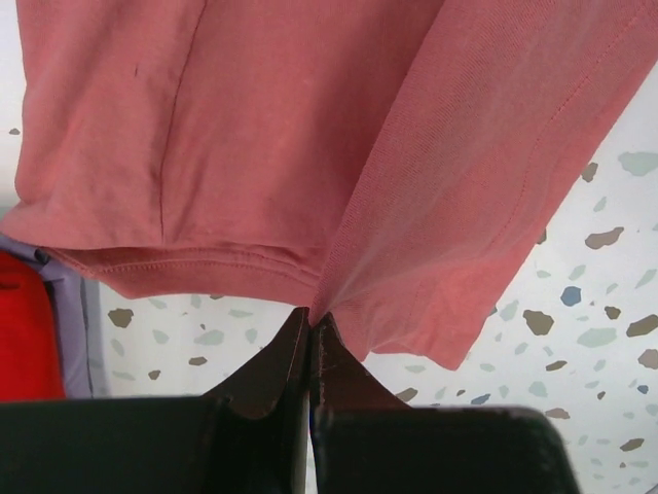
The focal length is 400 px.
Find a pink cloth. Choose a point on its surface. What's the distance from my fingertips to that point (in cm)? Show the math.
Where the fingertips would meet: at (313, 316), depth ~ 14.8 cm
Pink cloth: at (154, 138), depth ~ 18.8 cm
Forward = object depth - fingertip depth = 18.8 - 14.8 = 4.0 cm
Right of the fingertips ~ -7.7 cm
Down from the fingertips ~ -7.7 cm
Total distance = sqrt(forward**2 + right**2 + down**2) = sqrt(4.0**2 + (-7.7)**2 + (-7.7)**2) = 11.6 cm
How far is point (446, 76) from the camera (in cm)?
12.9
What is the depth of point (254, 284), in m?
0.234
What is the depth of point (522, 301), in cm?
24.2
